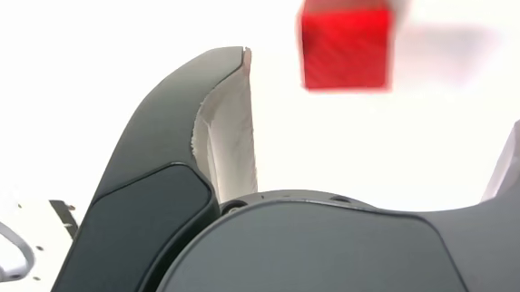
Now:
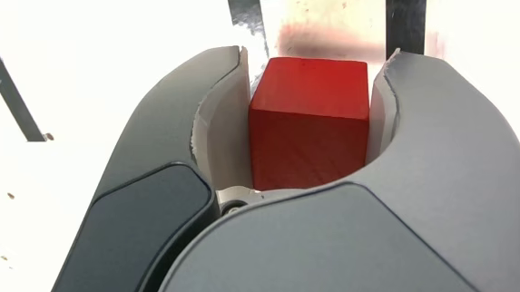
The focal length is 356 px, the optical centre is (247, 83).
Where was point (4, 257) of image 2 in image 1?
out of view
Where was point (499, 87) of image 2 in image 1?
out of view
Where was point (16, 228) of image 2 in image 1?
out of view
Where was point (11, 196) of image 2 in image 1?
out of view
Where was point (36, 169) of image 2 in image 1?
out of view
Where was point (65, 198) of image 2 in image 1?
out of view
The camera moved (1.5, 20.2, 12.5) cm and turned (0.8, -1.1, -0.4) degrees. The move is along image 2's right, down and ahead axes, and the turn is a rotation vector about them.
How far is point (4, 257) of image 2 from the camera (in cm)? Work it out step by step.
Same point in image 1: out of view, so can't triangulate
Depth ≈ 38.5 cm
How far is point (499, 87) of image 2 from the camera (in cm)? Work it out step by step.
Same point in image 1: out of view, so can't triangulate
Depth ≈ 17.9 cm
